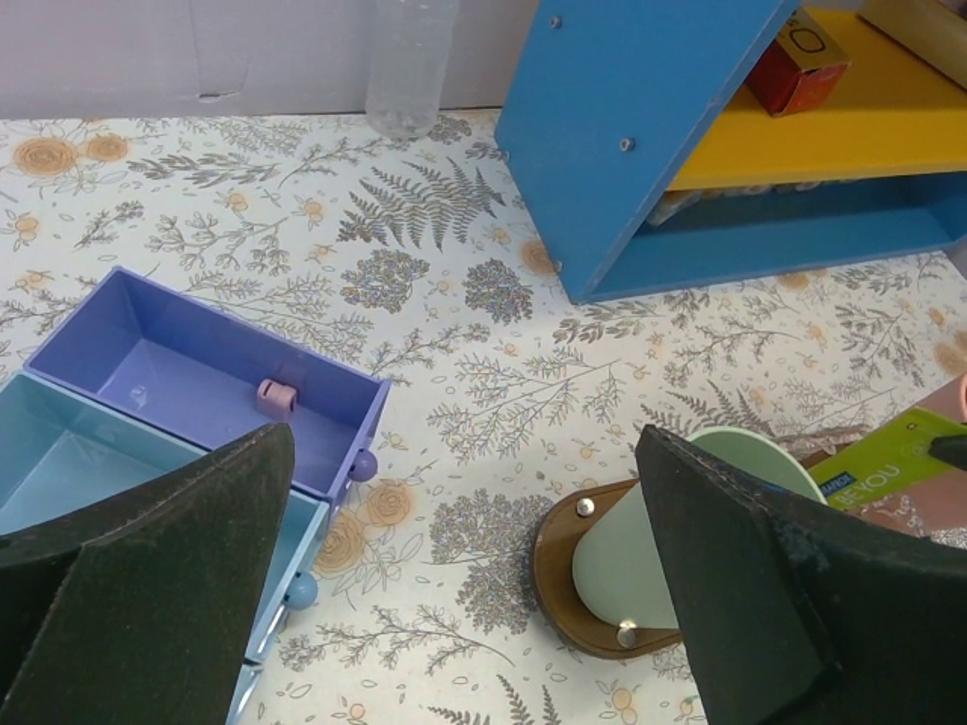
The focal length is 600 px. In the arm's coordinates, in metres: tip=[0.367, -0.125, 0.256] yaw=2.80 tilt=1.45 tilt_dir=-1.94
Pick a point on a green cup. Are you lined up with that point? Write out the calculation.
Green cup: pixel (615, 567)
Spot straight below the gripper: (364, 608)
Gap right in the image ~ 0.115 m
Gap up in the image ~ 0.010 m
Image right, in the arm's axes = (cos(yaw), sin(yaw)) = (cos(2.80), sin(2.80)) = (-0.942, 0.335)
Image up, in the arm's axes = (-sin(yaw), cos(yaw)) = (-0.335, -0.942)
Move = gap right * image right + gap up * image up = 0.115 * (-0.942, 0.335) + 0.010 * (-0.335, -0.942) = (-0.112, 0.029) m
New position = tip + move = (0.367, -0.125) + (-0.112, 0.029) = (0.255, -0.096) m
Distance to move = sqrt((-0.112)**2 + 0.029**2) = 0.116 m
Lined up (within 0.02 m)? 0.116 >= 0.02, so no
